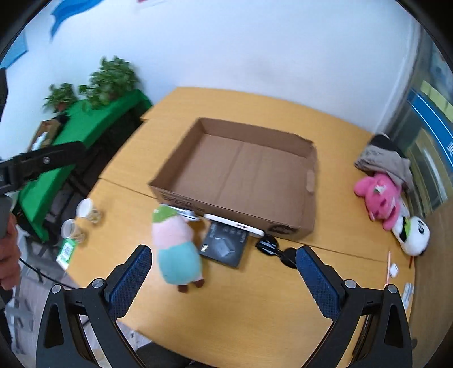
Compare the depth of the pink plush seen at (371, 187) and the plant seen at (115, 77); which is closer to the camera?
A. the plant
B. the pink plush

B. the pink plush

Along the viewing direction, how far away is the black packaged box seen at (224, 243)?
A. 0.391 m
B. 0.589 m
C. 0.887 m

A. 0.391 m

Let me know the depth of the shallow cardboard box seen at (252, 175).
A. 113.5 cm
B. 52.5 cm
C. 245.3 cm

B. 52.5 cm

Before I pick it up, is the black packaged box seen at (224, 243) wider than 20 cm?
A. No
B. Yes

A. No

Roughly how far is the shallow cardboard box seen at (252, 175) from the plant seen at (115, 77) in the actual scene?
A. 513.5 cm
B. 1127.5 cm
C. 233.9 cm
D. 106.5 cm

D. 106.5 cm

